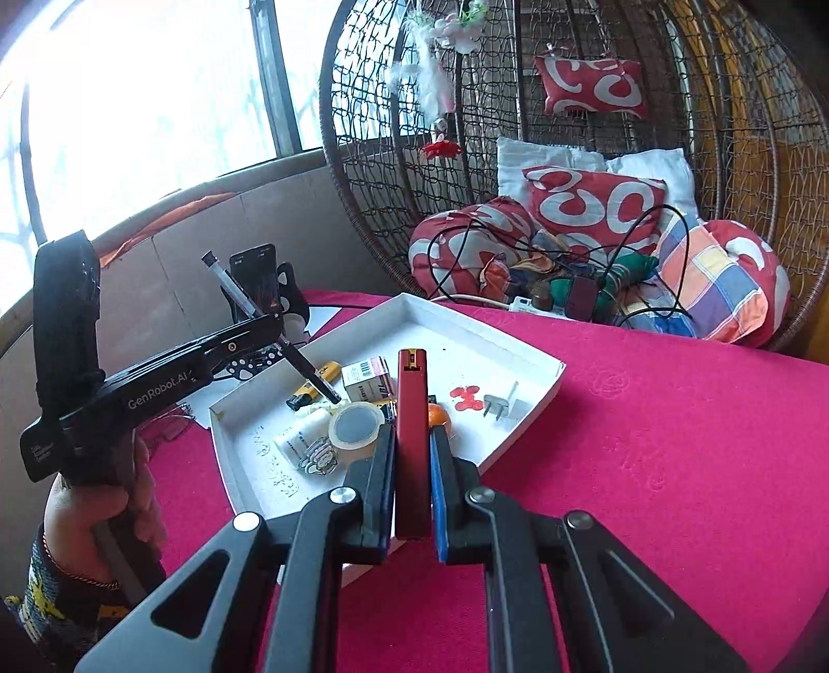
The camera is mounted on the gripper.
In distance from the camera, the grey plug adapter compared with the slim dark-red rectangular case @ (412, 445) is farther.
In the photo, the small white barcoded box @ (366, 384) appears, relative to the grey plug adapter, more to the left.
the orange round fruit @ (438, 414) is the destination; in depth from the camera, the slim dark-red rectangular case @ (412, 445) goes farther
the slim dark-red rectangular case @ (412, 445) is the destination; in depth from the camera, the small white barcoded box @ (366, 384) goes closer
